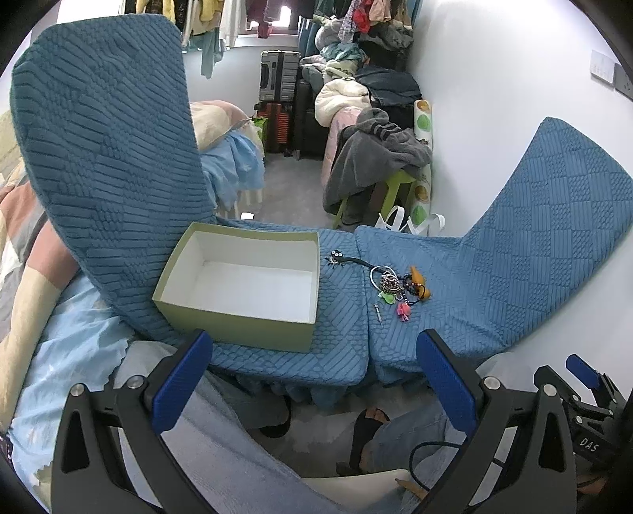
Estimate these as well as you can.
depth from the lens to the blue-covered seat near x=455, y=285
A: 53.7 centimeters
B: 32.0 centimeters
A
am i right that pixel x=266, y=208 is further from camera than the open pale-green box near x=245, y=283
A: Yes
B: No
A
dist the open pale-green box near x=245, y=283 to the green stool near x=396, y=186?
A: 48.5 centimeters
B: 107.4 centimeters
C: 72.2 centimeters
C
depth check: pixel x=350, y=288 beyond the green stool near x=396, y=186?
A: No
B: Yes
A
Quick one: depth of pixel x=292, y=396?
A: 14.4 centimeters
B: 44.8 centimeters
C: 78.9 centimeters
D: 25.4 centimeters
B
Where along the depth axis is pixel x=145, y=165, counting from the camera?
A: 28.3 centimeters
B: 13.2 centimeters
A
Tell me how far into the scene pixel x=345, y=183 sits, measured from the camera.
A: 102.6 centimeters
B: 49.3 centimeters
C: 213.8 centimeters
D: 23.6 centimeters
A
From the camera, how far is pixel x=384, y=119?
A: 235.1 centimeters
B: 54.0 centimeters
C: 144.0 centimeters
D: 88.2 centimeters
D
